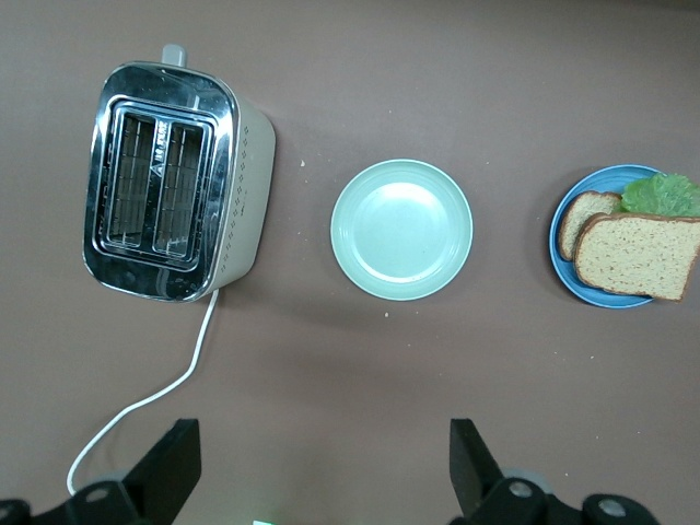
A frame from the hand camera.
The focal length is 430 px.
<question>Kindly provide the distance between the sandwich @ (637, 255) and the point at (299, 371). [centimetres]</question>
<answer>50.6 centimetres</answer>
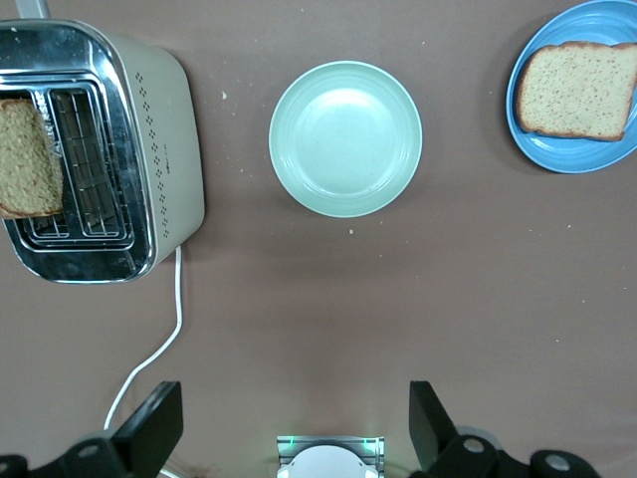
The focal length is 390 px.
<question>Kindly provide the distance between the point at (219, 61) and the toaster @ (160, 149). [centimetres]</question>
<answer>17.1 centimetres</answer>
